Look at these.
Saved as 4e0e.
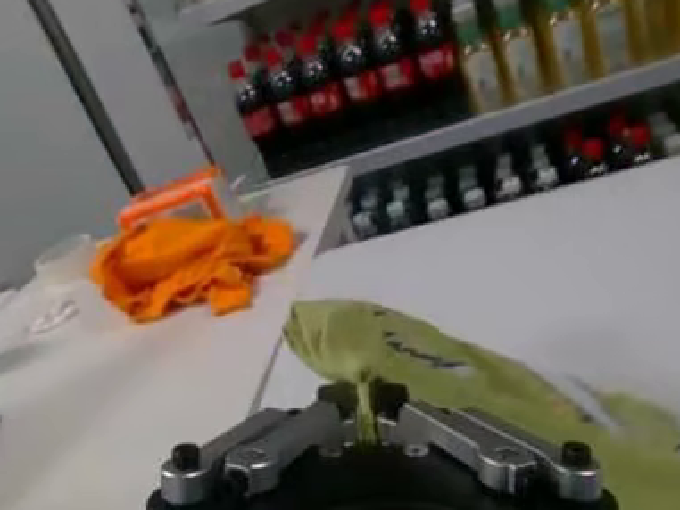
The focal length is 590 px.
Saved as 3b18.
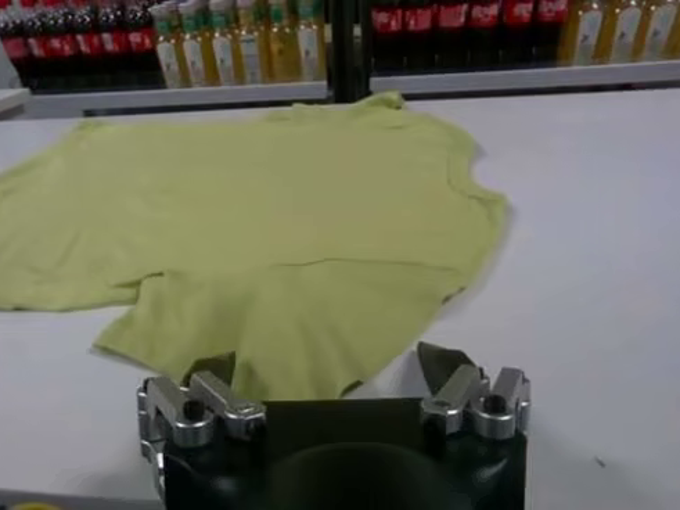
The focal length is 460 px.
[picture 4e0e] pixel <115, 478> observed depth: 18 inches
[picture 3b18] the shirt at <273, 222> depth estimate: 15 inches
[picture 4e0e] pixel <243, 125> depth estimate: 49 inches
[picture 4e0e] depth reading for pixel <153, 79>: 67 inches
